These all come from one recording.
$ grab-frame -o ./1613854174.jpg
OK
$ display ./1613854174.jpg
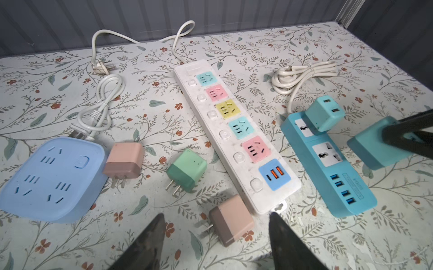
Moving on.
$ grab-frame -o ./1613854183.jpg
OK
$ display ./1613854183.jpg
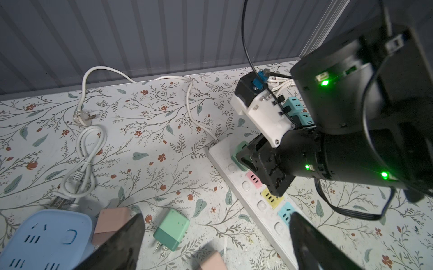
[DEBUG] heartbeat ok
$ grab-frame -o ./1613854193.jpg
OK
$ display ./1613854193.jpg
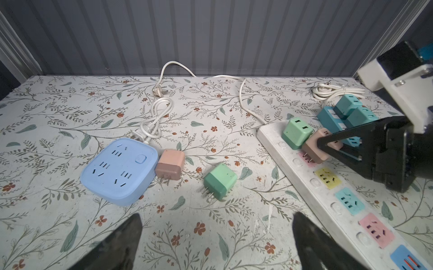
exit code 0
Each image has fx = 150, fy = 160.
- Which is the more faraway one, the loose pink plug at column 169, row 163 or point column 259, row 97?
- Point column 259, row 97 is further.
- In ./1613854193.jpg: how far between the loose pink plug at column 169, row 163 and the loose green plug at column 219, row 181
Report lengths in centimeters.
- Approximately 9.1 cm.
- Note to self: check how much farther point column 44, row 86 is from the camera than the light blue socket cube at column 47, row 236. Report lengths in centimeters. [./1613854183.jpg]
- Around 18.0 cm, I think.
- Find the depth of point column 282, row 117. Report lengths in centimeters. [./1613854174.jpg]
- About 30.5 cm.
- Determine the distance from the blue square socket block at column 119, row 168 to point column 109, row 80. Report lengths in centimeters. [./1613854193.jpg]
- Close to 33.9 cm.
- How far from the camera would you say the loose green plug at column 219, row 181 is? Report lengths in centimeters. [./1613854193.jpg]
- Roughly 25.0 cm from the viewpoint.
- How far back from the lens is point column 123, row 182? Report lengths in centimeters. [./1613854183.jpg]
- 29.1 cm or so.
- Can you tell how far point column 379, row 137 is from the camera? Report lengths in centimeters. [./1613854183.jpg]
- I'd say 11.6 cm.
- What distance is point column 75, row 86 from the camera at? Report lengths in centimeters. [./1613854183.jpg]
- It's 41.0 cm away.
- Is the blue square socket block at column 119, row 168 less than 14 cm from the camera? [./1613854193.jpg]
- no
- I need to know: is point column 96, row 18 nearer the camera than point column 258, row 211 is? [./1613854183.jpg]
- no
